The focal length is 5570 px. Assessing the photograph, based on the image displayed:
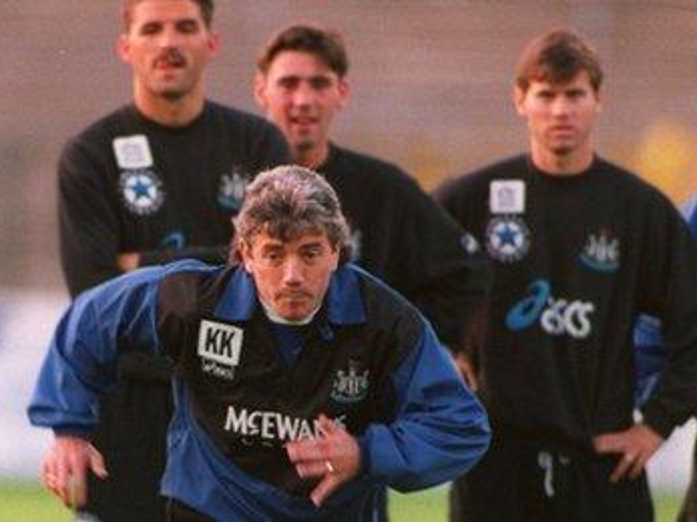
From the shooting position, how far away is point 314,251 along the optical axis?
536 inches

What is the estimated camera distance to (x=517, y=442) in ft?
59.1

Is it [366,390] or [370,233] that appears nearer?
[366,390]

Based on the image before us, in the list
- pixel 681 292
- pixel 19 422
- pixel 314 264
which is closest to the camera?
pixel 314 264

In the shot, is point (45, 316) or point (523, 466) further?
point (45, 316)

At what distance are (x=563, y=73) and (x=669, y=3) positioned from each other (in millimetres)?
8893

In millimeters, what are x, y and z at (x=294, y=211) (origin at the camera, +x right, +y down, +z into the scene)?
(-132, -120, 13539)

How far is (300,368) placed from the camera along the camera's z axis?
14109 millimetres

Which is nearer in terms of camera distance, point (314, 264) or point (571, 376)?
point (314, 264)

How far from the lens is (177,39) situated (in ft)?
56.6

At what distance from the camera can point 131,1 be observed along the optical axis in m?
17.6

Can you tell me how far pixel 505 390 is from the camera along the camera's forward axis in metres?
18.0

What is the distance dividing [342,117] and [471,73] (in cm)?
93

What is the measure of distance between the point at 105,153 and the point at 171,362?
199cm

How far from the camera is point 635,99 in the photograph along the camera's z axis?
32.6m

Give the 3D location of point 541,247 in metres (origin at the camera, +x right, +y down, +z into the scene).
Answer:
(0.63, -0.04, 18.08)

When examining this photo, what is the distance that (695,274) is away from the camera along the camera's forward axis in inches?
700

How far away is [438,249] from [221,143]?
0.99 metres

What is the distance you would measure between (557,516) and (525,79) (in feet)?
4.69

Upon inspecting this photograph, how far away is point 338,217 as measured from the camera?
13.7 m

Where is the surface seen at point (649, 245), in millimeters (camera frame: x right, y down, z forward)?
(975, -49, 18036)

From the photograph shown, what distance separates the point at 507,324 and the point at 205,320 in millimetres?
4112

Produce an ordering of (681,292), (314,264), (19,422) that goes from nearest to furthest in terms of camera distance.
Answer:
(314,264) → (681,292) → (19,422)
